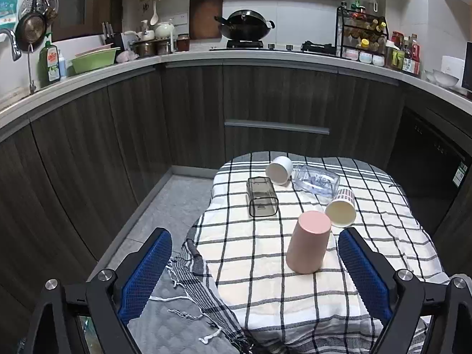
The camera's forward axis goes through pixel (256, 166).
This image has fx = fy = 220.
<question>Tell me the coordinates of the smoky square tumbler in the camera's frame of reference, where the axes are x right, y down, z forward, in centimeters.</question>
<answer>[1.7, 6.3, 49.3]</answer>
